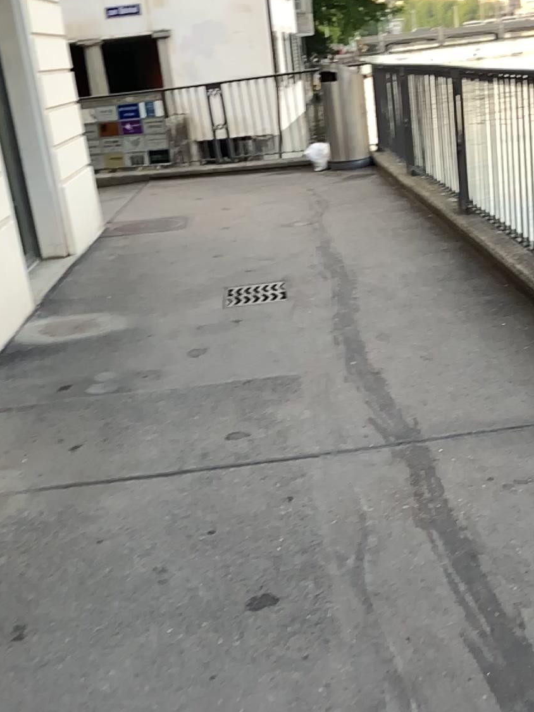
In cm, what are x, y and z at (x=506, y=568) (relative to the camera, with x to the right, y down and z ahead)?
(64, 56, 264)

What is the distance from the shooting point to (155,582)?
2830 mm

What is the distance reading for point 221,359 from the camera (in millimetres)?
4777

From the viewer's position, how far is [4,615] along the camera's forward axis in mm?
2763

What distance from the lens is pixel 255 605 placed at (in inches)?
104

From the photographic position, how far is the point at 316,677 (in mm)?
2309

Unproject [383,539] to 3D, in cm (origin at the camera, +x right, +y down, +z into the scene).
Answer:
(34, 53, 290)

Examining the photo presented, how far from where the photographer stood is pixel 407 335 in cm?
474

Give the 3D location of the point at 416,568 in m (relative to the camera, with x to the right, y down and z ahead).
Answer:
(0.41, 0.58, 2.72)

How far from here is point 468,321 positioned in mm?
4833

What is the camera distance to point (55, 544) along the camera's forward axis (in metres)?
3.14

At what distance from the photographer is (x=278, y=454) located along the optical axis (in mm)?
3615
